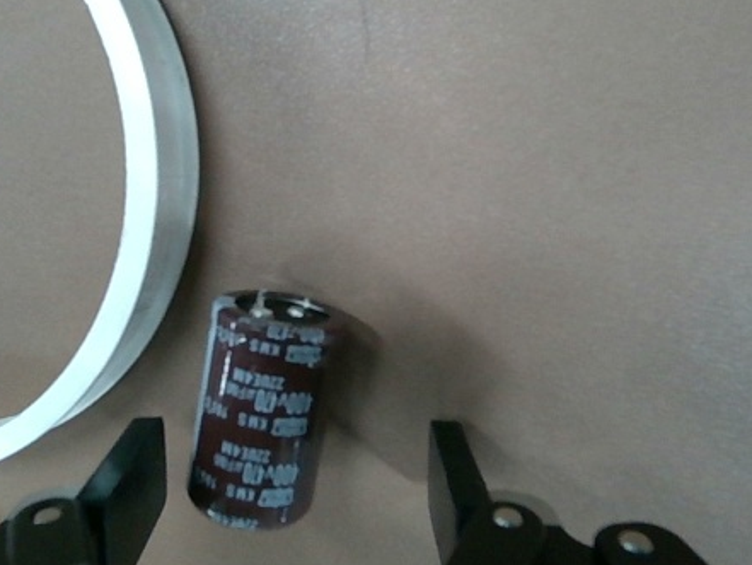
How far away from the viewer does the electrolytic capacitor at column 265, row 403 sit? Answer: The camera is 0.133 meters from the electrolytic capacitor at column 265, row 403.
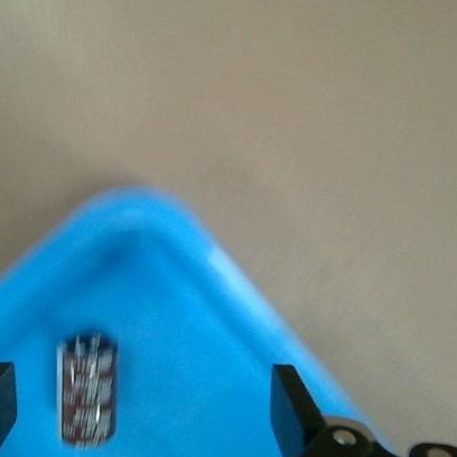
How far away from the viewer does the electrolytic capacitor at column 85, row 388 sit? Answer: The camera is 0.197 meters from the electrolytic capacitor at column 85, row 388.
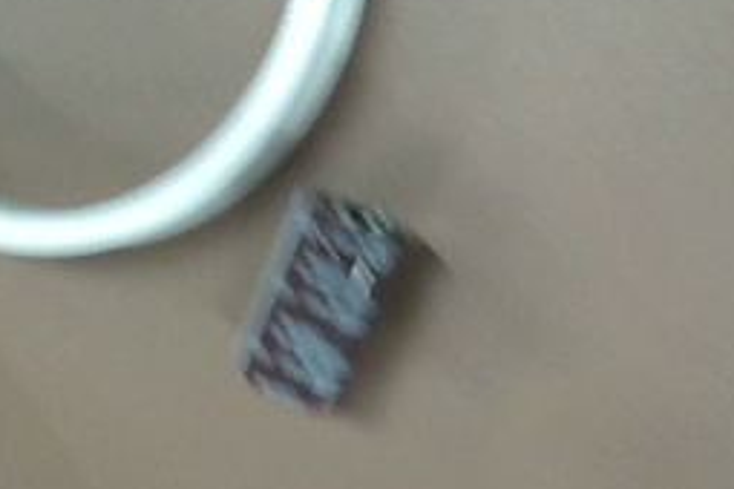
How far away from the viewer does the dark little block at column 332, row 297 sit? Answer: The camera is 0.261 meters from the dark little block at column 332, row 297.
